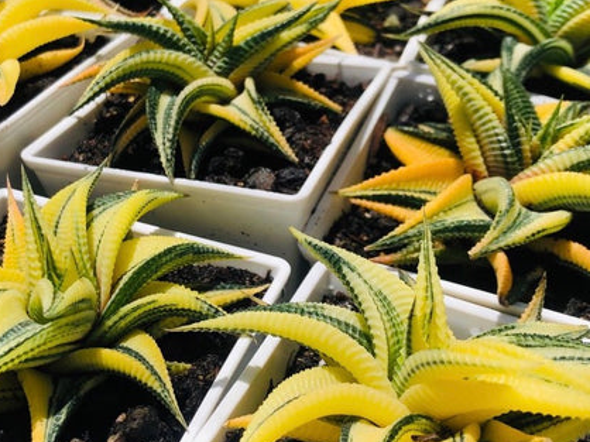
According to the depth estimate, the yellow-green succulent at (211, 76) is 0.354m from the camera.
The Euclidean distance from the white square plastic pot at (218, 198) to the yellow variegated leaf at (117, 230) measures 0.038m.
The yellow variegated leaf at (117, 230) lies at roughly 0.315m from the camera.
